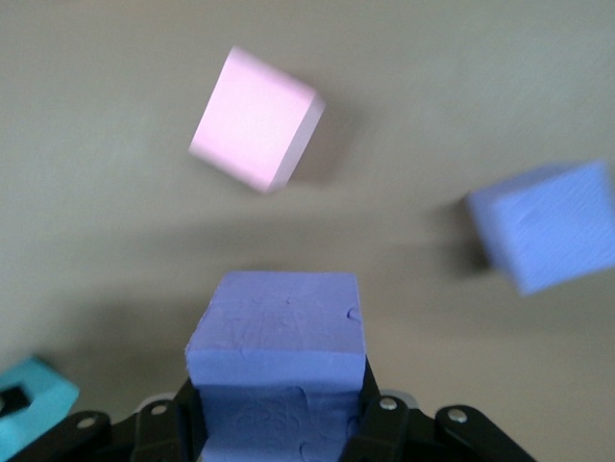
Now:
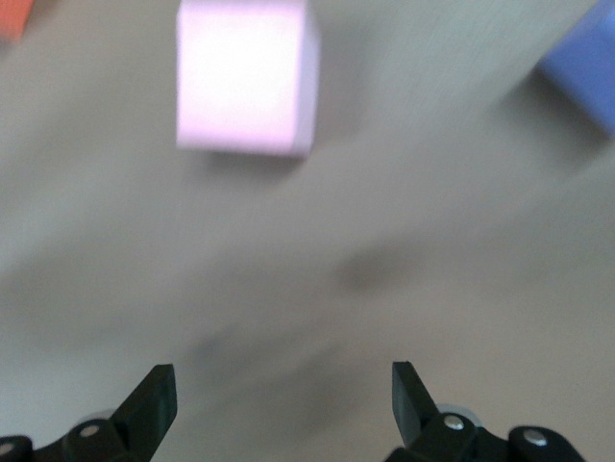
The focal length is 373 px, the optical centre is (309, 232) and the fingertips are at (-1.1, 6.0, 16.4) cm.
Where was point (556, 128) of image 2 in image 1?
[458, 247]
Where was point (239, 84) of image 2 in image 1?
[248, 128]
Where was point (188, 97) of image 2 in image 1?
[209, 120]
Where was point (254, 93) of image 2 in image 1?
[257, 138]
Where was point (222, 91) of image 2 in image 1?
[235, 127]
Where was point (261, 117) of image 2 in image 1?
[256, 156]
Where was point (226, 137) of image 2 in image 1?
[225, 159]
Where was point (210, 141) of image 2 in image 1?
[213, 157]
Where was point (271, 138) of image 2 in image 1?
[257, 173]
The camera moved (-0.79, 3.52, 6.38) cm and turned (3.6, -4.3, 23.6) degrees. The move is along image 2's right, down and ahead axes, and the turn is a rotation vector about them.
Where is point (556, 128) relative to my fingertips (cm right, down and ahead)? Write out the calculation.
In image 1: (458, 247)
Lens distortion: small
Without the rotation = (458, 247) rotated by (-3.6, 4.3, -23.6) degrees = (489, 202)
Parallax in y = 202 - 128 = 74 px
Pixels from centre = 202 - 232 = -30 px
Depth = (focal length * move down - pixels from centre * move ahead) / parallax = (373 * 3.52 - (-30) * 6.38) / 74 = (1312.96 - (-191.4)) / 74 = 1504.36 / 74 = 20.3 cm
Right of the camera: about 13.6 cm
Down from the camera: about -5.7 cm
Offset = (right, down, depth) - fingertips = (13.6, -5.7, 20.3) - (-1.1, 6.0, 16.4) = (14.7, -11.7, 3.9) cm
Is that point where the fingertips would close? no
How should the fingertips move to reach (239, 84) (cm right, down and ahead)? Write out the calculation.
In image 1: (248, 128)
Lens distortion: small
Without the rotation = (248, 128) rotated by (-3.6, 4.3, -23.6) degrees = (246, 180)
Parallax in y = 180 - 84 = 96 px
Pixels from centre = 180 - 232 = -52 px
Depth = (focal length * move down - pixels from centre * move ahead) / parallax = (373 * 3.52 - (-52) * 6.38) / 96 = (1312.96 - (-331.76)) / 96 = 1644.72 / 96 = 17.1 cm
Right of the camera = (x - centre x) * depth / focal length = (239 - 309) * 17.1 / 373 = -3.2 cm
Down from the camera = (y - centre y) * depth / focal length = (84 - 232) * 17.1 / 373 = -6.8 cm
Offset = (right, down, depth) - fingertips = (-3.2, -6.8, 17.1) - (-1.1, 6.0, 16.4) = (-2.1, -12.8, 0.7) cm
Is that point where the fingertips would close? no
